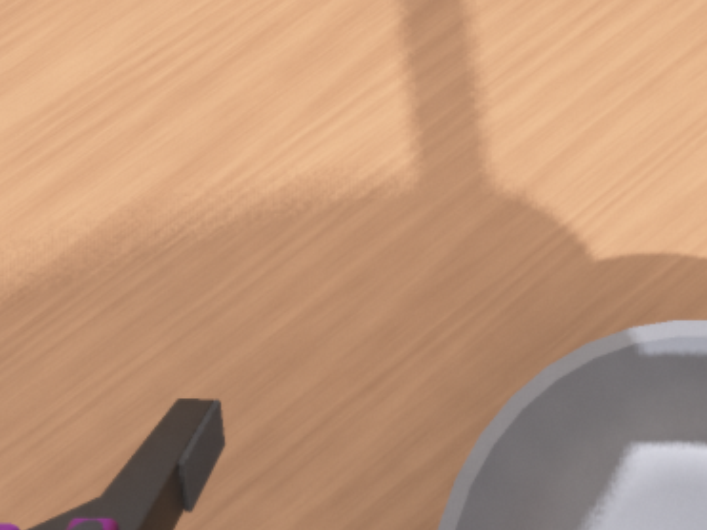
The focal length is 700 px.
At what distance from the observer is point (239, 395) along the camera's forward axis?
0.172m

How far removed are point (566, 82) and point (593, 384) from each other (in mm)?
77

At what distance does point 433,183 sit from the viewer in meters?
0.171

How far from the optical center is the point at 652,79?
16.4 cm

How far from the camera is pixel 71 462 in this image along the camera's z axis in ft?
0.583

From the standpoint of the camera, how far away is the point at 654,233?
0.157 m

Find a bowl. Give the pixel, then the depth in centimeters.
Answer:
(679,504), 14.1 centimeters

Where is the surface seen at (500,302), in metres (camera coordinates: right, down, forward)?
(0.034, 0.009, 0.162)

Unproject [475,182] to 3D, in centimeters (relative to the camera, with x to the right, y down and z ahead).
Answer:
(3.0, -2.0, 16.9)

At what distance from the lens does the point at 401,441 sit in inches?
6.34

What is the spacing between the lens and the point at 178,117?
0.191 metres

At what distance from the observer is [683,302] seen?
0.152 m
